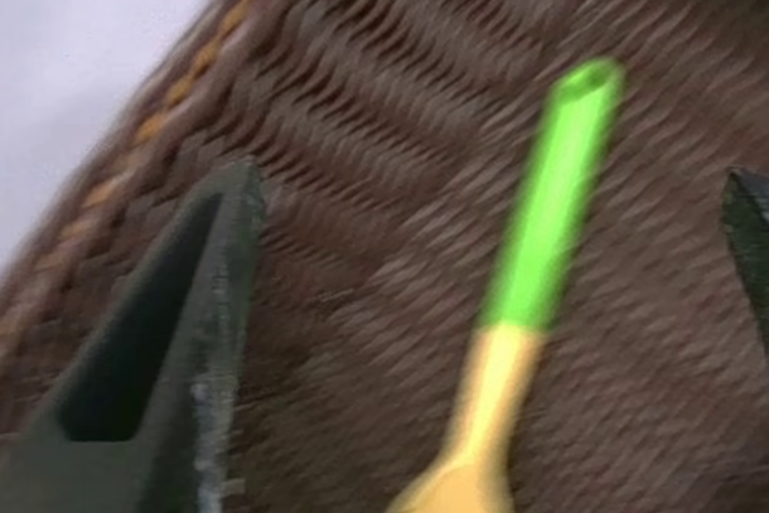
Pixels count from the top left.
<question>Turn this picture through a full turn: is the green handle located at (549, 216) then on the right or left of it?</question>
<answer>Right</answer>
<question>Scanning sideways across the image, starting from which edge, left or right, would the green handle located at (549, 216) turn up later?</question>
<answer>Left</answer>
